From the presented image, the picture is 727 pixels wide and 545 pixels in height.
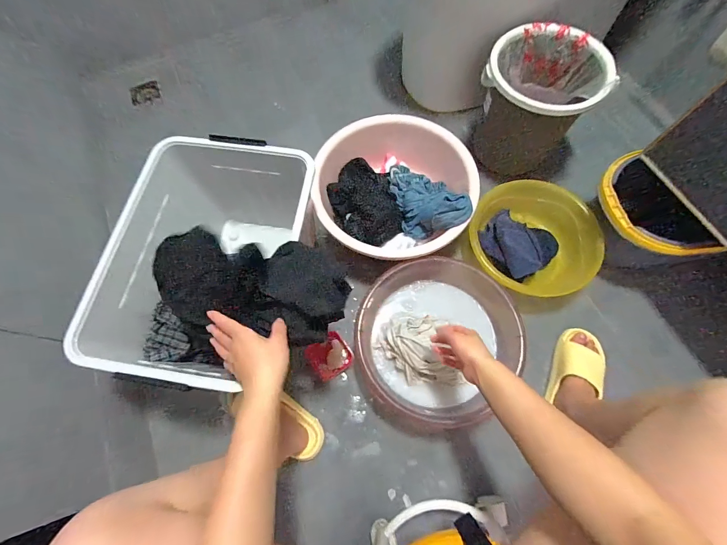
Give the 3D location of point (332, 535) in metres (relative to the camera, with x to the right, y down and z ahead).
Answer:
(-0.061, 0.521, 0.654)

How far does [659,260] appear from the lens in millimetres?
742

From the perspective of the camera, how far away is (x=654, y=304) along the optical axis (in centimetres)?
78.1

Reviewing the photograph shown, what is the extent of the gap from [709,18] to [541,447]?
3.666 ft

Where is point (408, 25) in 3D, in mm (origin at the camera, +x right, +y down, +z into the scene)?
(137, -754, 1010)

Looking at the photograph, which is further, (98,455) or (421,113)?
(421,113)

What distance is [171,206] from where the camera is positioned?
0.685 meters

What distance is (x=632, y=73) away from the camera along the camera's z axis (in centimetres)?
101.0

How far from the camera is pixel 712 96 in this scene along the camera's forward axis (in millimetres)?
532

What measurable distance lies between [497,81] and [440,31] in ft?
1.441

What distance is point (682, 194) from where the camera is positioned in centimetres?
63.0

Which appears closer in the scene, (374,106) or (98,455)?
(98,455)

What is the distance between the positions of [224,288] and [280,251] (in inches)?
4.15

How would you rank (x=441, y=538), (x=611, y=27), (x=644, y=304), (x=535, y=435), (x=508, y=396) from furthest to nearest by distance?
(x=611, y=27) > (x=644, y=304) > (x=441, y=538) > (x=508, y=396) > (x=535, y=435)

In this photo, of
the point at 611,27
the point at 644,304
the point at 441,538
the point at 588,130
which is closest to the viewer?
the point at 441,538

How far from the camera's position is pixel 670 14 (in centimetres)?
87.2

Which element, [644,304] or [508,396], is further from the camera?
[644,304]

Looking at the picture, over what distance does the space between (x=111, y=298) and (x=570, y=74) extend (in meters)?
1.102

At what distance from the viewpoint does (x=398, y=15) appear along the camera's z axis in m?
1.000

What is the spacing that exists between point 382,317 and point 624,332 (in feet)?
1.923

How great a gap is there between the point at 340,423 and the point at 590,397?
52.0cm

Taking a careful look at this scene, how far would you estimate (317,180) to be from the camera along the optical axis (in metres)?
0.769

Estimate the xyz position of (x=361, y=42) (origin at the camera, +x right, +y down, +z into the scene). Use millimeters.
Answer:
(-8, -733, 1053)
